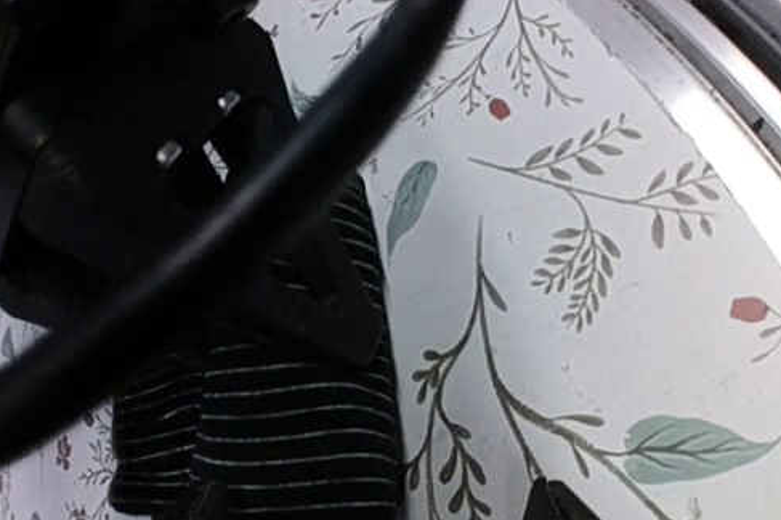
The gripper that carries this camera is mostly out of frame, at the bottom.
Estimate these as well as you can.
The lateral offset of the ribbed dark fabric located at <302, 437> from the gripper fingertips is 1.7 cm left.
The fingertips would come level with the ribbed dark fabric located at <302, 437> after a forward move of 2.3 cm.
